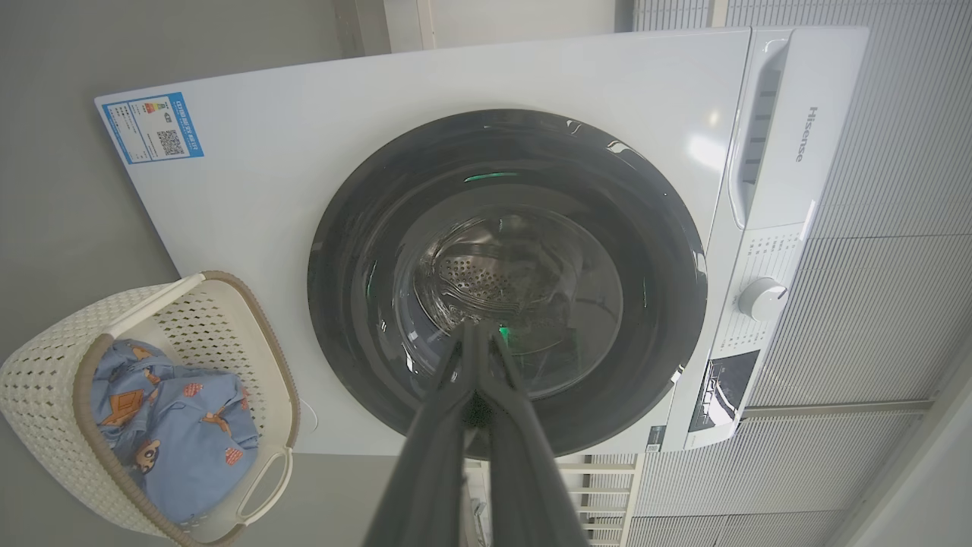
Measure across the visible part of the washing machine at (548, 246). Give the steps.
Real size ≈ 77.1 cm
Edges: (176, 266), (806, 233)
Size in the image = sqrt((806 - 176)^2 + (266 - 233)^2) = 631 px
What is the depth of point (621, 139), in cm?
36.6
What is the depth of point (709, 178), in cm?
38.2
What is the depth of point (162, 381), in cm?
41.6
